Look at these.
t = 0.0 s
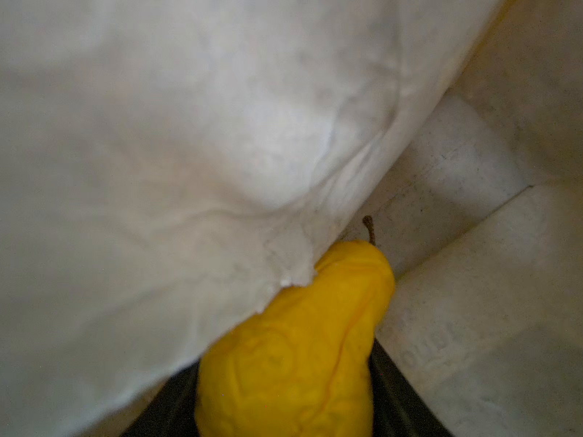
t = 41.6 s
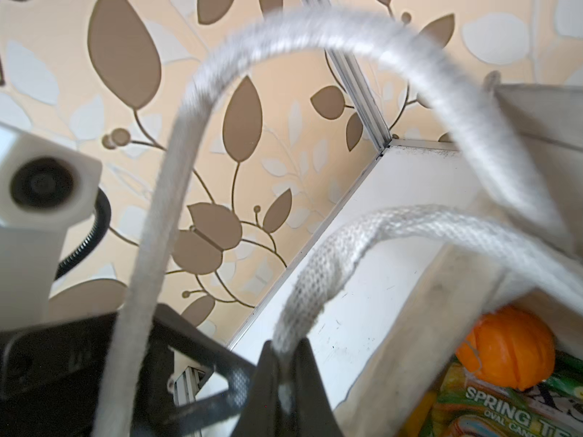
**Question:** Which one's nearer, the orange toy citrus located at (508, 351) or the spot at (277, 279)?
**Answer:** orange toy citrus located at (508, 351)

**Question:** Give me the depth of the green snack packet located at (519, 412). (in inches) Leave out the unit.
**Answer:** 8.1

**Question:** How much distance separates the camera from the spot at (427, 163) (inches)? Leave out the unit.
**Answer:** 19.7

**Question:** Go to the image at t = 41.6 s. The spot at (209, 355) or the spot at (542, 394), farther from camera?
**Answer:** spot at (542, 394)

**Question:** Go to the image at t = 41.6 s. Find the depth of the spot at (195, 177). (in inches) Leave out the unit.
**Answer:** 18.7

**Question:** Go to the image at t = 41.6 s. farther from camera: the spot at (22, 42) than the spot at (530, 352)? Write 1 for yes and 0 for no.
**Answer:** 1

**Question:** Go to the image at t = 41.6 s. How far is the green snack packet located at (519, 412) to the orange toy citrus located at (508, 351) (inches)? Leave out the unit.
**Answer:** 1.8

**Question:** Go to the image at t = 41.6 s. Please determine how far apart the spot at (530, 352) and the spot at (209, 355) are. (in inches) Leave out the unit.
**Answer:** 9.6

